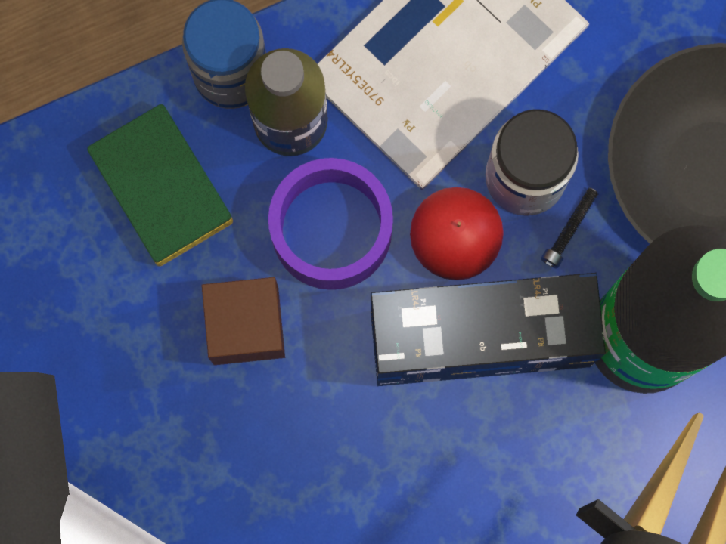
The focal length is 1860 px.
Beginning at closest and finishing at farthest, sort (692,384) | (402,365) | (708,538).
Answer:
(708,538) → (402,365) → (692,384)

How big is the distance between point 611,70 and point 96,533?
2.517 ft

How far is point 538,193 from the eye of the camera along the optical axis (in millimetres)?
1362

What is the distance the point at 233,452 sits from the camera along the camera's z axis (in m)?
1.418

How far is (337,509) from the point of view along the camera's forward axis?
141.1 centimetres

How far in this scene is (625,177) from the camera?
4.668 feet

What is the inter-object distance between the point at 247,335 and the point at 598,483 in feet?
0.950

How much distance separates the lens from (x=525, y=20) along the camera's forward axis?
1461mm

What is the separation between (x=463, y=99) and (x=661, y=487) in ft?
1.559

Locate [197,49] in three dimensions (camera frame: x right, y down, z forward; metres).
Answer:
(-0.120, -0.162, 1.354)

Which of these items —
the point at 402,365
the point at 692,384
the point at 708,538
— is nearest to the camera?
the point at 708,538

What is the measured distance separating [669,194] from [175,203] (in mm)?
381

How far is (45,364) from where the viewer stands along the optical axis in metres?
1.429

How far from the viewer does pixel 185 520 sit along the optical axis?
4.625ft

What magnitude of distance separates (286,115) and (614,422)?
344mm

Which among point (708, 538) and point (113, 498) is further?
point (113, 498)

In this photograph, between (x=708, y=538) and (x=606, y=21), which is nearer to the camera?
(x=708, y=538)

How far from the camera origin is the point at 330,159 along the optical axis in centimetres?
140.4

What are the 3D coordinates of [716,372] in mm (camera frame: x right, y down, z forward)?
(271, 77, 1427)

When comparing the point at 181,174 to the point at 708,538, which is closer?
the point at 708,538

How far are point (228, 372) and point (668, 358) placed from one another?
0.370m

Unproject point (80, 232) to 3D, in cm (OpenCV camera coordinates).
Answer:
(-21.9, -3.1, 144.5)

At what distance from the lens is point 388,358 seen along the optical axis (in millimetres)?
1334
